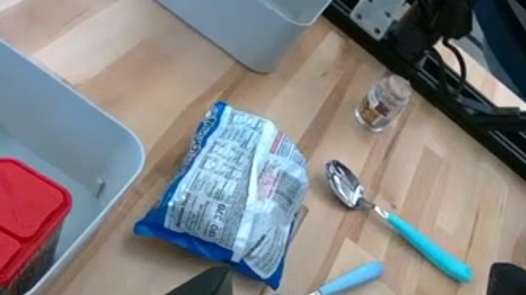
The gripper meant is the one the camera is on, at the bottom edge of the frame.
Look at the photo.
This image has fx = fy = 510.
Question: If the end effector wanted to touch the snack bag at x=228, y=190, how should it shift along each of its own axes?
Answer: left 0.076 meters, down 0.070 meters, forward 0.261 meters

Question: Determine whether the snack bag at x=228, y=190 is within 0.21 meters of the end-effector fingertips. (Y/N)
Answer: N

